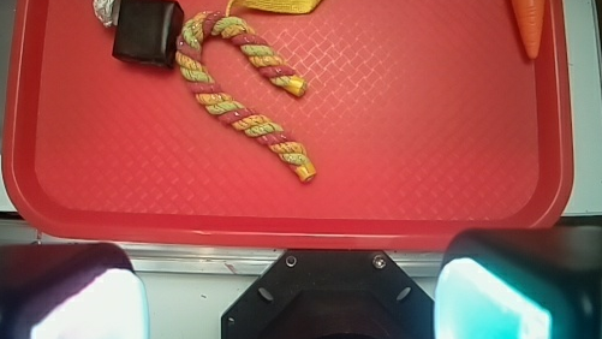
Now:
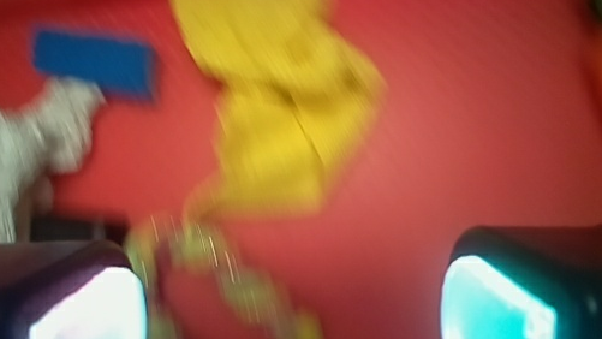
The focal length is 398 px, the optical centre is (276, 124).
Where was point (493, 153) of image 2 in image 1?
out of view
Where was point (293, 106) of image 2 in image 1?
out of view
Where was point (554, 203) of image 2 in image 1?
[463, 27]
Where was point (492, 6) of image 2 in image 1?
out of view
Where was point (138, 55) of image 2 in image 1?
out of view
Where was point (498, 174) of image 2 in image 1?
[429, 5]
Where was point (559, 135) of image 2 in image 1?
out of view
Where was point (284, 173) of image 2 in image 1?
out of view
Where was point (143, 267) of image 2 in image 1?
[193, 35]
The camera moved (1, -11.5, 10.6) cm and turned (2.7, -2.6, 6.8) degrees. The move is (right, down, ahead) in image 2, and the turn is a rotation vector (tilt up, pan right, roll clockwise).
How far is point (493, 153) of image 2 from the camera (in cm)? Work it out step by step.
In image 1: out of view, so can't triangulate
Depth by eye ≈ 19.3 cm
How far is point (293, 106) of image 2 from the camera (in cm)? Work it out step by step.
In image 1: out of view, so can't triangulate
Depth by eye ≈ 19.6 cm
